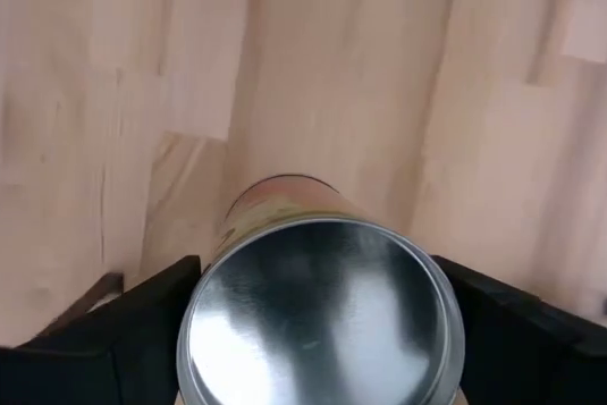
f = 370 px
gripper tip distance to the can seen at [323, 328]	17 millimetres.
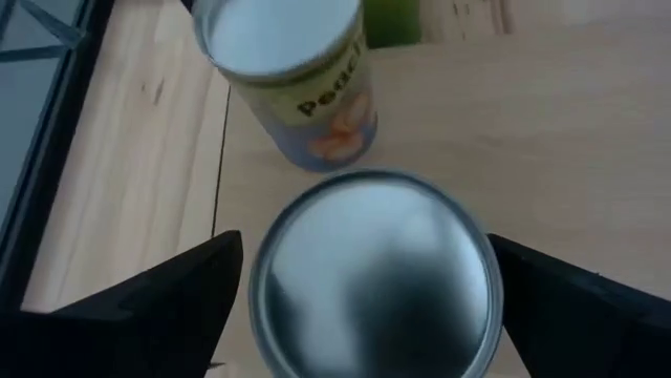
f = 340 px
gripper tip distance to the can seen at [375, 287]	18 millimetres.
